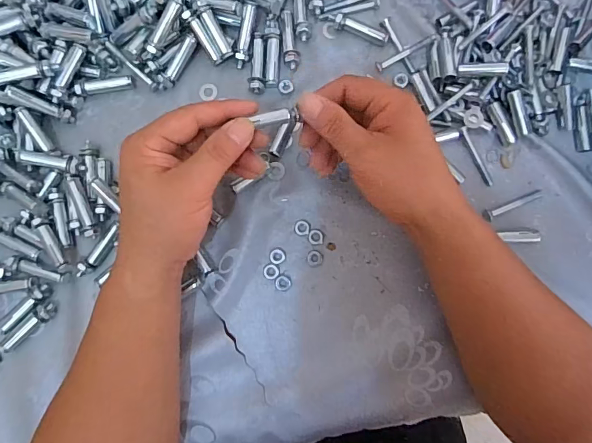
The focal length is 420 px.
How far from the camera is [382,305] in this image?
0.365m

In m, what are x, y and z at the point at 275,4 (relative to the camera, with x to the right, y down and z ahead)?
(-0.017, -0.188, 0.361)

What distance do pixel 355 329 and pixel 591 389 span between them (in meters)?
0.168

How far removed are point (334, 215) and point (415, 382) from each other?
15.8 centimetres

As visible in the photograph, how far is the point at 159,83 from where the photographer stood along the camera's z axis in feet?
1.230

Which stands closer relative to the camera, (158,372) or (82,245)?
(158,372)

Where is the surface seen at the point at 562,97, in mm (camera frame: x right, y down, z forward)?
(231, -107, 362)

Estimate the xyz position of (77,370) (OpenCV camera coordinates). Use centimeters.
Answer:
(-15.3, 10.5, 29.8)

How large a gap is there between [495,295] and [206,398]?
245 millimetres

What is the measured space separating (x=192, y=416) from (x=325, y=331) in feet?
0.434

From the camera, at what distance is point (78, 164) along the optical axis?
14.31 inches

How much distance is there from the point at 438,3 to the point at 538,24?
88 mm

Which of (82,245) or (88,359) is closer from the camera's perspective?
(88,359)

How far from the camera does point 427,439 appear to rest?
0.522m

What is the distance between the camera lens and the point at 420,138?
0.284m

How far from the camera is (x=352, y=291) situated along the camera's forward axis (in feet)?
1.205

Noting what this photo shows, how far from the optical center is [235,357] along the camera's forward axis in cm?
36.1

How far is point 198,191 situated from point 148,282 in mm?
73

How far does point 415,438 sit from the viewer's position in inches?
20.48

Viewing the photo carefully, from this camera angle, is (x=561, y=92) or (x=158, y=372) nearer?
(x=158, y=372)

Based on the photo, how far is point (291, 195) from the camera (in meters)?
0.371
